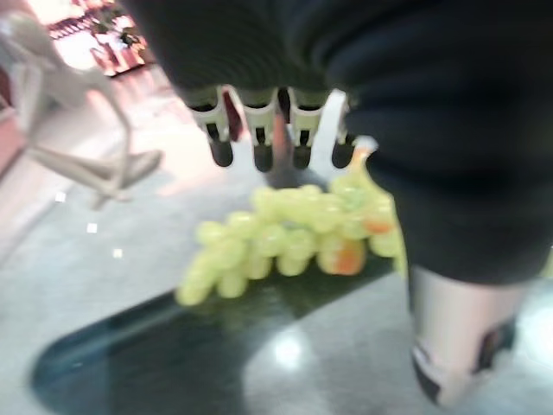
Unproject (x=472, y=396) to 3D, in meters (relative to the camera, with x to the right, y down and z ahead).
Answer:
(0.093, 0.084, 0.131)

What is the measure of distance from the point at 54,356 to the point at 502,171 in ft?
0.94

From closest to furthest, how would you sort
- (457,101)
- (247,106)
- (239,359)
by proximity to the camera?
(457,101) → (247,106) → (239,359)

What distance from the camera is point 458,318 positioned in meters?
0.07

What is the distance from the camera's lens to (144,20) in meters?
0.06

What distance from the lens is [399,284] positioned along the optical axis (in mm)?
176

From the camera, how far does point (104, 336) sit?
0.20 m

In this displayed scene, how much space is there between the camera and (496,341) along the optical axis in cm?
7.4

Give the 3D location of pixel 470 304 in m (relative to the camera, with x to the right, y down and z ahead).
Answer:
(0.047, 0.020, 0.067)

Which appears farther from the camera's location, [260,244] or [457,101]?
[260,244]

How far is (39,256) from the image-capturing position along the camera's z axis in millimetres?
289

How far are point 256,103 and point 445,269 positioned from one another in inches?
3.57

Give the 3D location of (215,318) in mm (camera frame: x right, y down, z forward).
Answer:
(-48, 67, 192)

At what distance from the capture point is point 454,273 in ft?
0.21

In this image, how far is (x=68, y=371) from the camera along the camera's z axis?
0.629ft

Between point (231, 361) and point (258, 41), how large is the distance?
167 mm

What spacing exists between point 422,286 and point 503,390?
10.7cm

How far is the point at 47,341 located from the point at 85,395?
7.1cm

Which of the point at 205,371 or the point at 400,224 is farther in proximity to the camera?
the point at 205,371

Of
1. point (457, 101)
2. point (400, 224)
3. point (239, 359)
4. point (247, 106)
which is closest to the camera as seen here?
point (457, 101)

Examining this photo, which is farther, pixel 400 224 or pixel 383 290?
pixel 383 290

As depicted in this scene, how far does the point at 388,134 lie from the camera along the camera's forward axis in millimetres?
53

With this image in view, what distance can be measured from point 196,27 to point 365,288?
165 millimetres
